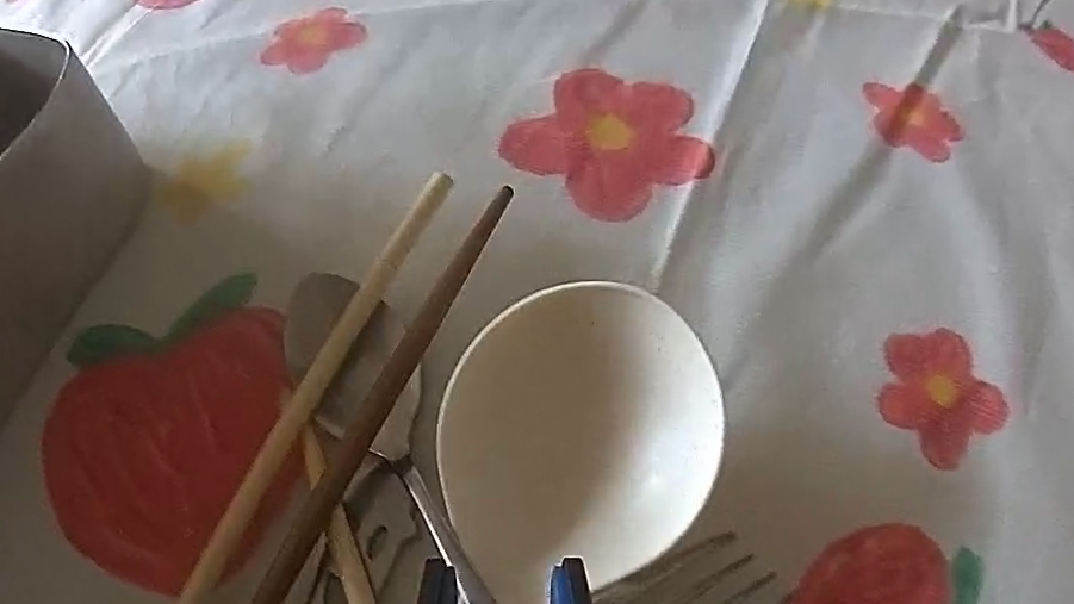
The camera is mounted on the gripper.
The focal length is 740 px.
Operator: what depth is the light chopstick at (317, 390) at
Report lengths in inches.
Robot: 6.5 in
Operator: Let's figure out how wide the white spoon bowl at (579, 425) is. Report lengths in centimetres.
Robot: 6.0 cm
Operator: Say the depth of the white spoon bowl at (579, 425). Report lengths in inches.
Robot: 5.7 in
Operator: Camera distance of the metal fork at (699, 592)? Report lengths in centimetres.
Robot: 14.3 cm
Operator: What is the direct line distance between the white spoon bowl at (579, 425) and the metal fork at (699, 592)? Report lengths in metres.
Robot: 0.042 m
